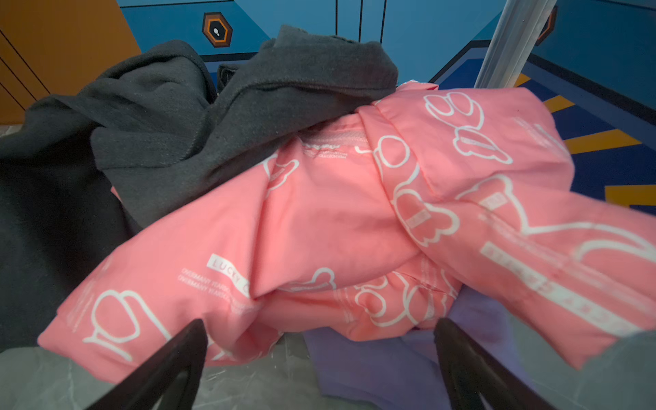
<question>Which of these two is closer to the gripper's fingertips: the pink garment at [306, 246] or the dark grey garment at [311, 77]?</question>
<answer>the pink garment</answer>
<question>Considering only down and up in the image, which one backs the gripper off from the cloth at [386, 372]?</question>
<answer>up</answer>
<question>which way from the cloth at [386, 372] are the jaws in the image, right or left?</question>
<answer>left</answer>
